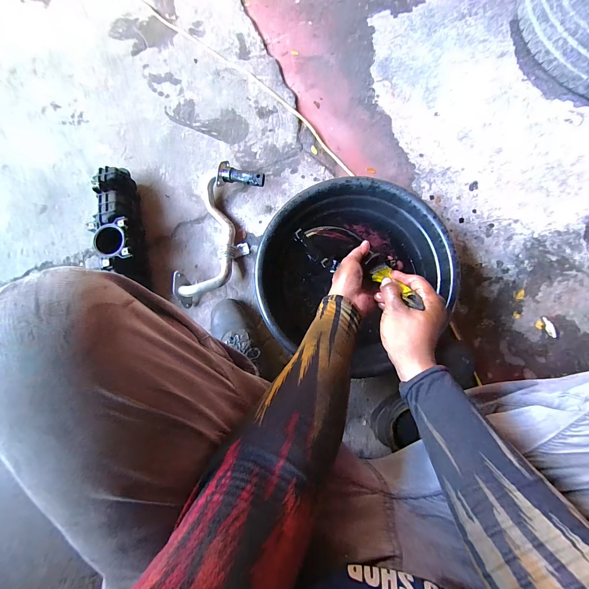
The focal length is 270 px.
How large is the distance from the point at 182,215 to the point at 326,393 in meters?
0.592

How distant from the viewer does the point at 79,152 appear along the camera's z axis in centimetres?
72.2

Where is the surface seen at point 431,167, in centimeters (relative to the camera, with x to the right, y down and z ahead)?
(34.2, -31.7, 67.5)

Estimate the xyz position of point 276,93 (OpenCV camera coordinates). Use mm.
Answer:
(-48, -528, 709)

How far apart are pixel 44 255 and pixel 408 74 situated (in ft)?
3.474

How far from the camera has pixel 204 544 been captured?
16.7cm

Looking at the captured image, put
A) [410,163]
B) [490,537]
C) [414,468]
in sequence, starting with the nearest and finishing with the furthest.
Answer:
[490,537]
[414,468]
[410,163]

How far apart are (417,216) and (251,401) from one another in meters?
0.486

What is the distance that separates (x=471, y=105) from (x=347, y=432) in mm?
859

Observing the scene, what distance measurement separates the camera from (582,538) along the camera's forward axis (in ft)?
0.654

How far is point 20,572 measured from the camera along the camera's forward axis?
25.19 inches

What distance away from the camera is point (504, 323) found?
0.621 meters

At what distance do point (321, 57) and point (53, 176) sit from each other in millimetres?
784

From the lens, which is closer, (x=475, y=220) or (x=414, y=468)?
(x=414, y=468)

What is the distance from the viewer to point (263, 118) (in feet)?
2.304

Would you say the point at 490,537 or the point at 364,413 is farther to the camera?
the point at 364,413

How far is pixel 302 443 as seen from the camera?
245mm

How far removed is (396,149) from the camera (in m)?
0.688

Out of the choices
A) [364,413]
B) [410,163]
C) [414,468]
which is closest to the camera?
[414,468]

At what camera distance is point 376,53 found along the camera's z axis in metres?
0.717

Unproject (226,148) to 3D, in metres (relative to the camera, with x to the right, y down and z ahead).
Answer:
(-0.176, -0.378, 0.701)

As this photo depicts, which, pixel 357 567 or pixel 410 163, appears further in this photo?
pixel 410 163

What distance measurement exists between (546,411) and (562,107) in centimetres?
79.4
